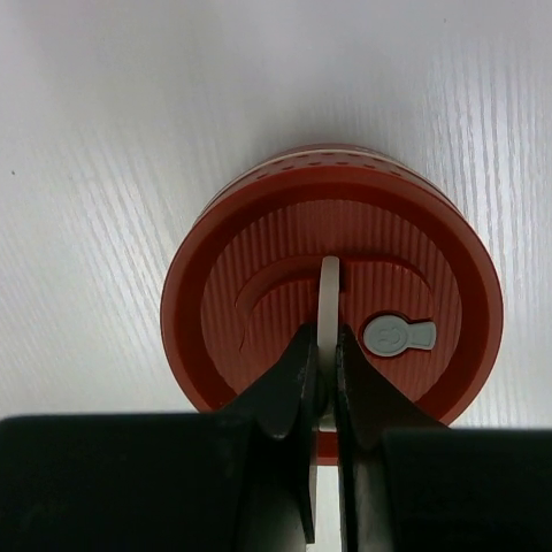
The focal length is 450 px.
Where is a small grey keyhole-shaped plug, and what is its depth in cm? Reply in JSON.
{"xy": [397, 335], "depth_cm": 14.8}
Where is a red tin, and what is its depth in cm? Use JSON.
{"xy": [224, 335], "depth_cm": 15.5}
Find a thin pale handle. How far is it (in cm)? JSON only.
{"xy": [328, 288], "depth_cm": 13.4}
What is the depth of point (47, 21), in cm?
17.0
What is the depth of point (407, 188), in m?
0.131
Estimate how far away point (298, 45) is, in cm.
17.2
